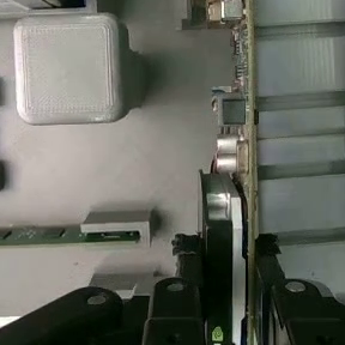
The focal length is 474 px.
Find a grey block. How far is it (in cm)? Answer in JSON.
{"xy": [67, 66], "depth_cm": 12.2}
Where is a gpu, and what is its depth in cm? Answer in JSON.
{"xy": [230, 119], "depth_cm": 15.7}
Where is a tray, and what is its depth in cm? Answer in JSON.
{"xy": [154, 179], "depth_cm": 26.8}
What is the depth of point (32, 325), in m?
0.090
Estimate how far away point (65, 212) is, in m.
0.267
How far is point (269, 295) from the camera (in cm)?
11.3
